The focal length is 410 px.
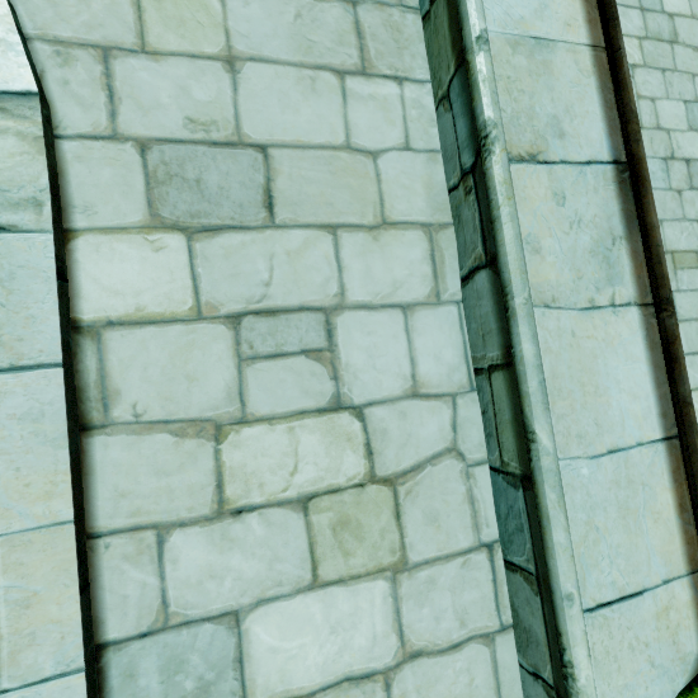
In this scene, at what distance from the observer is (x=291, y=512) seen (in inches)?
56.4

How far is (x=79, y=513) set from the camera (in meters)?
1.26

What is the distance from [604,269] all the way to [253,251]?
1.32 meters

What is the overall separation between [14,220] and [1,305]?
267 millimetres

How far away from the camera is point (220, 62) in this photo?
161cm

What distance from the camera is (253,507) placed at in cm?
141

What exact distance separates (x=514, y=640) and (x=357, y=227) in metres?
1.77

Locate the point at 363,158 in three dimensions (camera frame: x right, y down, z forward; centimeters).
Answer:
(6, -79, 171)

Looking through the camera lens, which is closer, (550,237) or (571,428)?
(571,428)

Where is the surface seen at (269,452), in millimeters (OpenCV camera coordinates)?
(-280, 370, 1449)

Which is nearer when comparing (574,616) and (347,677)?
(574,616)

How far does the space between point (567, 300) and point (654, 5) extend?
203 inches

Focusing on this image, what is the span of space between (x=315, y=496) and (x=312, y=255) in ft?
2.97

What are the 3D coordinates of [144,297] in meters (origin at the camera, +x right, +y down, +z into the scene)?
(-0.70, -0.17, 1.43)

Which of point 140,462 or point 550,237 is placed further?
point 550,237

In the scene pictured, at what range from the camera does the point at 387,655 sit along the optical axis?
1.44 meters

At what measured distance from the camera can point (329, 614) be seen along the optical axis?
1.41 metres

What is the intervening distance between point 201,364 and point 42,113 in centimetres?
94

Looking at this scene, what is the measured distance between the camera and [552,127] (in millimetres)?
1531

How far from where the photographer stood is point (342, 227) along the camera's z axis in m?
1.63

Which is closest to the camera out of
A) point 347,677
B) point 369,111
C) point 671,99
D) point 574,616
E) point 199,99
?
point 574,616

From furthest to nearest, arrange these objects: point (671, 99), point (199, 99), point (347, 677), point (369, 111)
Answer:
1. point (671, 99)
2. point (369, 111)
3. point (199, 99)
4. point (347, 677)

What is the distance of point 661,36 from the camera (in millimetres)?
4277
